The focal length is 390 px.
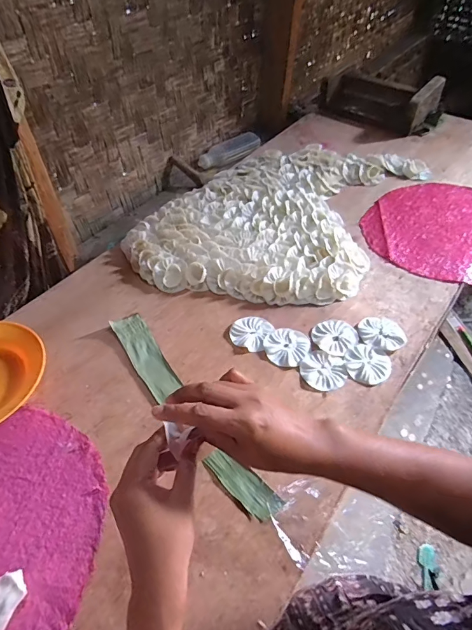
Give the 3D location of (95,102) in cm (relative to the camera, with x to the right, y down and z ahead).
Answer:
(-30.7, -46.6, 84.8)

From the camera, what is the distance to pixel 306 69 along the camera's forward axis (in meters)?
1.416

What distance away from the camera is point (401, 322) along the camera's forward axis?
714mm

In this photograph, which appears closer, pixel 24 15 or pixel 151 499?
pixel 151 499

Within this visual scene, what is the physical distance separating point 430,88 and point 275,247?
0.747 metres

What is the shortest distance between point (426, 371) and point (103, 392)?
1.523 m

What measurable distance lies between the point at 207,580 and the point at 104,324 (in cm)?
44.5

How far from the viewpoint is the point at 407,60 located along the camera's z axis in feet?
6.419

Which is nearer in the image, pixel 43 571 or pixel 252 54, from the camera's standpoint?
pixel 43 571

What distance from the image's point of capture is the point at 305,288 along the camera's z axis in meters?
0.742

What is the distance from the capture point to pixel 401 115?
1127mm

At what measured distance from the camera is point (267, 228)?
834 mm

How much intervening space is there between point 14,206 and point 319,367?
58.4cm

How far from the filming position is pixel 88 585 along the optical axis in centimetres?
45.1

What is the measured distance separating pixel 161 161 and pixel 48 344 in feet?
2.139

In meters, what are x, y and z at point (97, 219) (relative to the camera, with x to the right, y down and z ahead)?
(-0.360, -0.246, 1.003)

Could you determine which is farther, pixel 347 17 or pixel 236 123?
pixel 347 17

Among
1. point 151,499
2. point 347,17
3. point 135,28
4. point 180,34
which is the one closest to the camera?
point 151,499

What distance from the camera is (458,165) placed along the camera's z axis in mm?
1055

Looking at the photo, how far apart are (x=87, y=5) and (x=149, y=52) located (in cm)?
18.6

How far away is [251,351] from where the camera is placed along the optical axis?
0.679m

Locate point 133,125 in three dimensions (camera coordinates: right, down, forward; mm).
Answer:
(-257, -474, 969)

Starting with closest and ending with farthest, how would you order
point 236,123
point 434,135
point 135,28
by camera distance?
point 135,28
point 434,135
point 236,123
